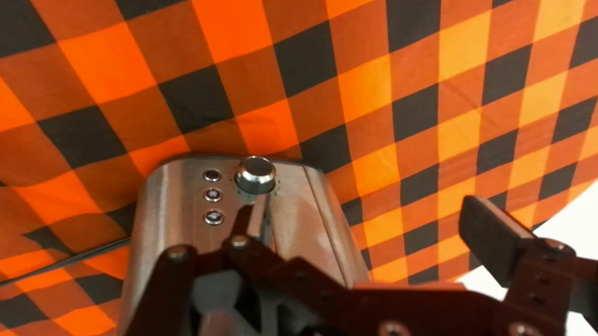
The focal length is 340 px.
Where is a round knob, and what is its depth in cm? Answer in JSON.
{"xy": [256, 175], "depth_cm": 21.7}
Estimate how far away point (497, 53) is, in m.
0.261
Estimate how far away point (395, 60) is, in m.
0.245
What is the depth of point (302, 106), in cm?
24.8
